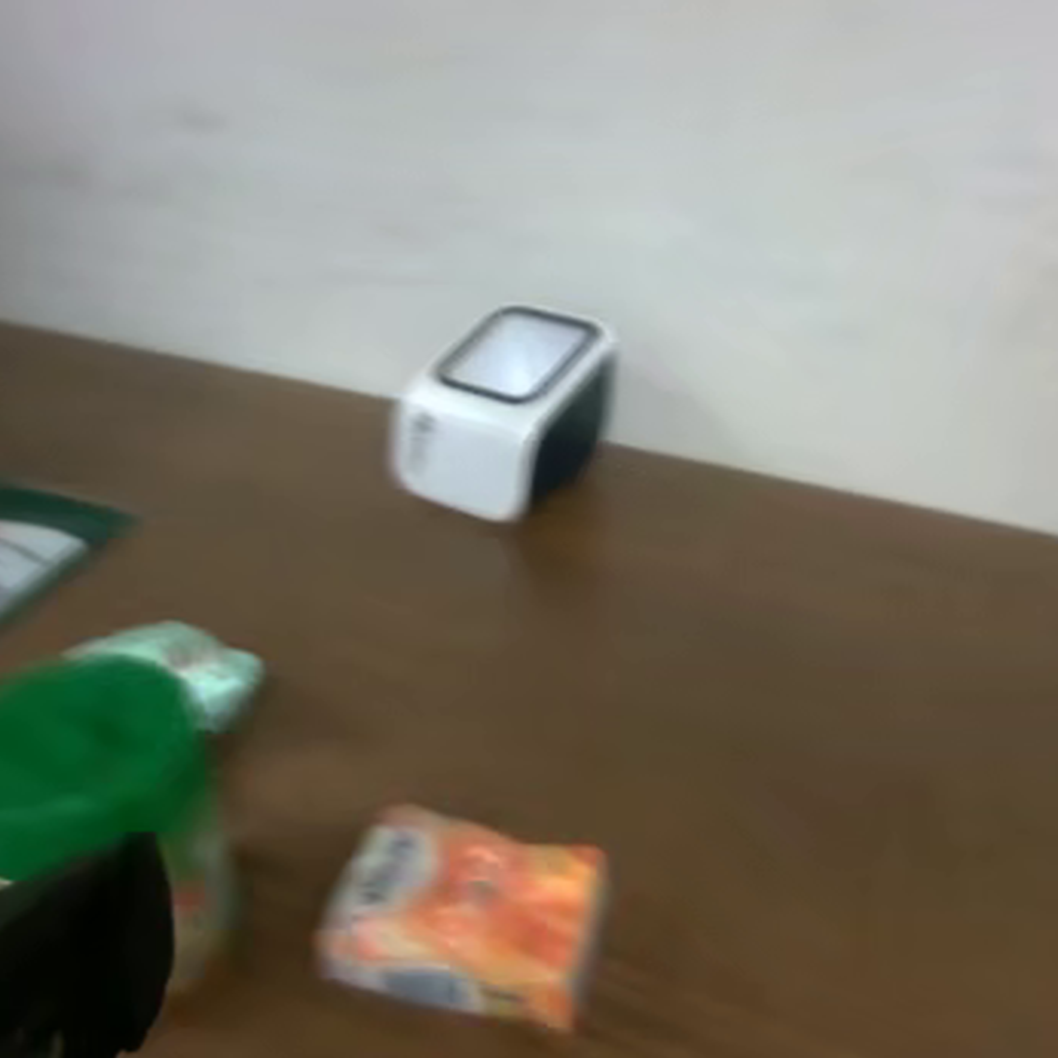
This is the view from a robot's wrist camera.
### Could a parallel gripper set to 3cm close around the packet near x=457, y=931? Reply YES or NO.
NO

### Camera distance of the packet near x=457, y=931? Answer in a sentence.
The range from the camera to the packet near x=457, y=931 is 0.288m.

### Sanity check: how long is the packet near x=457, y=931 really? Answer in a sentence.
Taking its longest dimension, the packet near x=457, y=931 measures about 0.079m.

